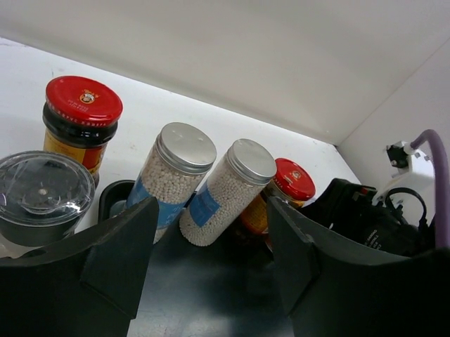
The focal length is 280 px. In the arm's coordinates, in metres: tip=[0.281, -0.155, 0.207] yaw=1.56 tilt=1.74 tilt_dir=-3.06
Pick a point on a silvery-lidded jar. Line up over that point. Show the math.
Silvery-lidded jar: at (181, 156)
Where the gripper would land: (114, 329)
Offset right in the picture: about -0.009 m (measured parallel to the ground, though from here the point appears right of the landing spot)
Offset up in the picture: about 0.089 m
Picture right, in the arm's axes = (cos(yaw), sin(yaw)) = (cos(1.56), sin(1.56)) = (0.011, 1.000)
Picture up, in the arm's axes = (-sin(yaw), cos(yaw)) = (-1.000, 0.011)
Move = offset right * picture right + offset up * picture up = -0.009 * (0.011, 1.000) + 0.089 * (-1.000, 0.011) = (-0.089, -0.008) m
Target = tip + move = (0.281, -0.155) + (-0.089, -0.008) = (0.192, -0.163) m
Distance to move = sqrt((-0.089)^2 + (-0.008)^2) = 0.089 m
Lined up before the move (within 0.02 m)? 0.089 >= 0.02, so no
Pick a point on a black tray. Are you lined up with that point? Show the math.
Black tray: at (216, 291)
Where the gripper would land: (114, 329)
Offset right in the picture: about 0.106 m
Offset up in the picture: about 0.062 m
Picture right, in the arm's axes = (cos(yaw), sin(yaw)) = (cos(1.56), sin(1.56)) = (0.011, 1.000)
Picture up, in the arm's axes = (-sin(yaw), cos(yaw)) = (-1.000, 0.011)
Move = offset right * picture right + offset up * picture up = 0.106 * (0.011, 1.000) + 0.062 * (-1.000, 0.011) = (-0.061, 0.107) m
Target = tip + move = (0.281, -0.155) + (-0.061, 0.107) = (0.220, -0.048) m
Distance to move = sqrt((-0.061)^2 + 0.107^2) = 0.123 m
Lined up (within 0.02 m)? 0.123 >= 0.02, so no
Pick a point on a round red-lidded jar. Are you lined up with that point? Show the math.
Round red-lidded jar: at (81, 111)
Where the gripper would land: (114, 329)
Offset right in the picture: about -0.099 m
Offset up in the picture: about 0.111 m
Picture right, in the arm's axes = (cos(yaw), sin(yaw)) = (cos(1.56), sin(1.56)) = (0.011, 1.000)
Picture up, in the arm's axes = (-sin(yaw), cos(yaw)) = (-1.000, 0.011)
Move = offset right * picture right + offset up * picture up = -0.099 * (0.011, 1.000) + 0.111 * (-1.000, 0.011) = (-0.112, -0.098) m
Target = tip + move = (0.281, -0.155) + (-0.112, -0.098) = (0.169, -0.253) m
Distance to move = sqrt((-0.112)^2 + (-0.098)^2) = 0.149 m
Lined up (within 0.02 m)? 0.149 >= 0.02, so no
